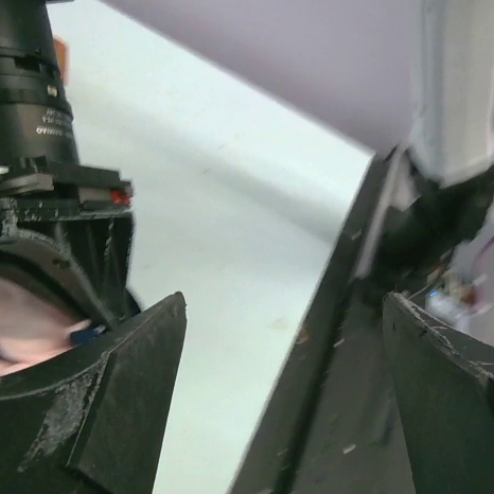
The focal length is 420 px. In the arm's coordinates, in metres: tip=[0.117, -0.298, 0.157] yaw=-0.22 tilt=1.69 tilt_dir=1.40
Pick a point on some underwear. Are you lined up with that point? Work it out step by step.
Underwear: pixel (10, 323)
Spot straight below the gripper: (192, 458)
Offset right in the picture ≈ -0.125 m
Offset up in the picture ≈ 0.055 m
Picture right, in the arm's axes = (cos(yaw), sin(yaw)) = (cos(-0.22), sin(-0.22)) = (0.976, -0.218)
Picture up, in the arm's axes = (-sin(yaw), cos(yaw)) = (0.218, 0.976)
Move = offset right * picture right + offset up * picture up = -0.125 * (0.976, -0.218) + 0.055 * (0.218, 0.976) = (-0.110, 0.081) m
Goal = tip + move = (0.117, -0.298) + (-0.110, 0.081) = (0.007, -0.217) m
Distance to move = sqrt((-0.110)^2 + 0.081^2) = 0.137 m
Lined up (within 0.02 m)? 0.137 >= 0.02, so no
